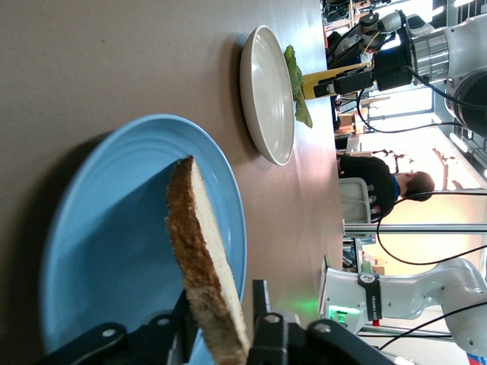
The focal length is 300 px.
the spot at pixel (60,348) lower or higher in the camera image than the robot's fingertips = lower
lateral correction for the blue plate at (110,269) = 7.0 centimeters to the left
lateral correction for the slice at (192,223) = 1.2 centimeters to the left
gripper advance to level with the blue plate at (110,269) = 1.1 centimeters
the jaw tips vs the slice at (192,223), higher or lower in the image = lower
